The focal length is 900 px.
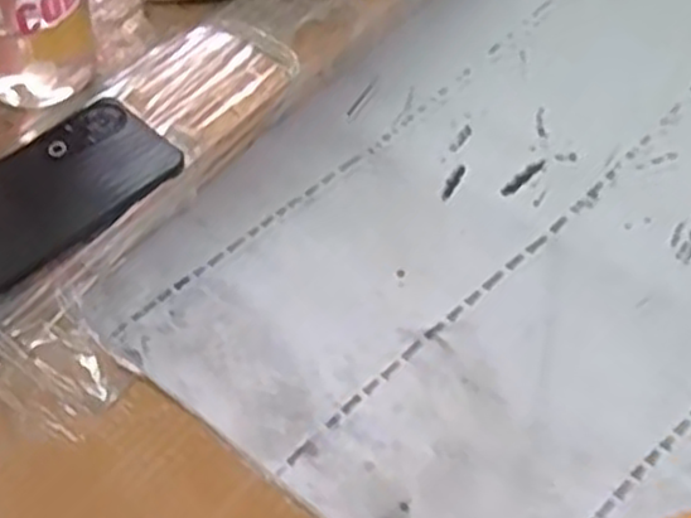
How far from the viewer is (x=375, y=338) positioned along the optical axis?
52.8 cm

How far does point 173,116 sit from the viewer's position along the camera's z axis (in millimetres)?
560

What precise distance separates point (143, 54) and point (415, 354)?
27.2 cm

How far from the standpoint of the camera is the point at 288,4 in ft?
2.058

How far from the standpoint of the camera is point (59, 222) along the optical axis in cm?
49.0

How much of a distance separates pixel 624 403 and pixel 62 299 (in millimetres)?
306

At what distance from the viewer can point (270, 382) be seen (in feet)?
1.652

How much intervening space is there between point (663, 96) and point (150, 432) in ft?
1.440

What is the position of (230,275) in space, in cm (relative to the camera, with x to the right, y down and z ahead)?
(-7.2, 1.0, 55.4)

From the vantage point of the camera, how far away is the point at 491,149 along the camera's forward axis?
0.637 m

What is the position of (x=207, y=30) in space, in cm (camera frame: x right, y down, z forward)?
(-9.5, -15.6, 61.3)

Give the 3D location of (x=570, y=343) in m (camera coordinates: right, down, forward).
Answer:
(0.121, 0.047, 0.540)

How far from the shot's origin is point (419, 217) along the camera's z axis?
595 mm

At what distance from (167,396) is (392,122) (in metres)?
0.287

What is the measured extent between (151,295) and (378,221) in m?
0.155

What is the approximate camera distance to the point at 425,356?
0.525 m

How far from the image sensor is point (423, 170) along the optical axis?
622 mm
